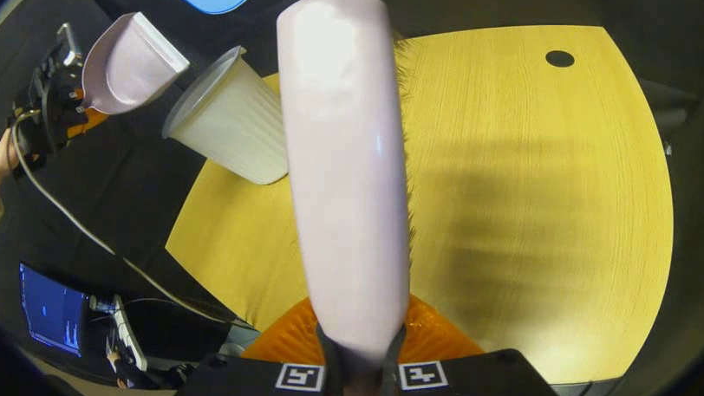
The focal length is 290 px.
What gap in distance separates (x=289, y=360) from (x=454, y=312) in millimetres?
209

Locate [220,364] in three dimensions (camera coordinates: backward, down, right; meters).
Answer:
(-0.067, 0.059, -0.040)

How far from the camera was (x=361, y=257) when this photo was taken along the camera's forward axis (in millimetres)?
87

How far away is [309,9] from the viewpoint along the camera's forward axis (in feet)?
0.233

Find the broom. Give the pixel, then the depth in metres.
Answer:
(343,162), 0.080 metres

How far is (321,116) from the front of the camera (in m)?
0.078

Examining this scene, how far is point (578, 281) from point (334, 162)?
25.9cm

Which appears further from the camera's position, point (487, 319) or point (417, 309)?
point (487, 319)

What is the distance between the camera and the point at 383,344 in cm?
9.6

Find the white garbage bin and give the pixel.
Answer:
[228, 117]

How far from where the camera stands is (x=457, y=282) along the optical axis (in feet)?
0.831

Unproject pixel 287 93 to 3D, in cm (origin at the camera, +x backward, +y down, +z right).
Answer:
(-8.2, -3.7, -2.0)

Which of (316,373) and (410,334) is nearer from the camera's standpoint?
(316,373)

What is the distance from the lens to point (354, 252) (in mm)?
87

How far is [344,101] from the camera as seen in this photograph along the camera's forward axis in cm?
7.6

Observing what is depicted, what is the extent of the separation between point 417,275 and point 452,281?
37 millimetres

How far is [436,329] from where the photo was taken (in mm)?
96

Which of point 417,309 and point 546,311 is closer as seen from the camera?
point 417,309

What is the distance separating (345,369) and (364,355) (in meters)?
0.013
